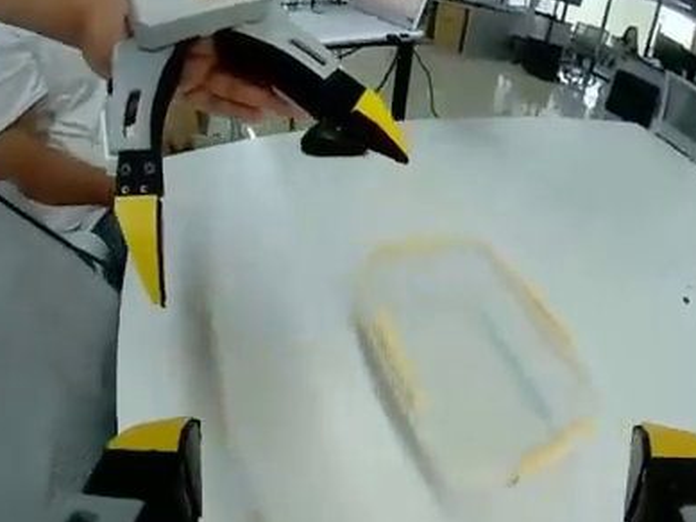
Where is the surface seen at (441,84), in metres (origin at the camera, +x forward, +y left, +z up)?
(3.061, -0.801, 1.595)

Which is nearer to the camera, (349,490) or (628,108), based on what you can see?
(349,490)

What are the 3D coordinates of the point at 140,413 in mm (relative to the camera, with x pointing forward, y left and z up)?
(241, 163, -116)

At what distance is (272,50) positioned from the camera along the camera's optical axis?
18.3cm

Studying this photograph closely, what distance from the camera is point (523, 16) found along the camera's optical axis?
3682mm

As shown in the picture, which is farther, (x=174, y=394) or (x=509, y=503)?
(x=174, y=394)

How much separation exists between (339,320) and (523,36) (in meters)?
5.099

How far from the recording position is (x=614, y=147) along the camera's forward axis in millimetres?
626

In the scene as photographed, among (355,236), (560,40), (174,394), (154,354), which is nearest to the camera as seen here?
(174,394)

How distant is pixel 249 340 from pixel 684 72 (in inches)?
191.15

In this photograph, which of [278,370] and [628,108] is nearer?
[278,370]

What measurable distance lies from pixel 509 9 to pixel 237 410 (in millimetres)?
5159

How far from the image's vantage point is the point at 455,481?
0.213 metres

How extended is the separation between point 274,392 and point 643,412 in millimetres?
306

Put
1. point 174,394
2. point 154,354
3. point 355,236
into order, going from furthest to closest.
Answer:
1. point 355,236
2. point 154,354
3. point 174,394

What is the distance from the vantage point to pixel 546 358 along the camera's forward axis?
11.04 inches

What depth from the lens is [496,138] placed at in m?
0.589

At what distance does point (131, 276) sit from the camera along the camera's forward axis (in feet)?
1.124

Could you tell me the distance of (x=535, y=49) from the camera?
371.7cm

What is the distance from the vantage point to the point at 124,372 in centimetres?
26.5

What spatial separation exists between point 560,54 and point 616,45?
0.875m

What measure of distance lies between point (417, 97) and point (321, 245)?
275.4 cm

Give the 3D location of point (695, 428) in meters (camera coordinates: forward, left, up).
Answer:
(0.206, -0.303, -0.162)
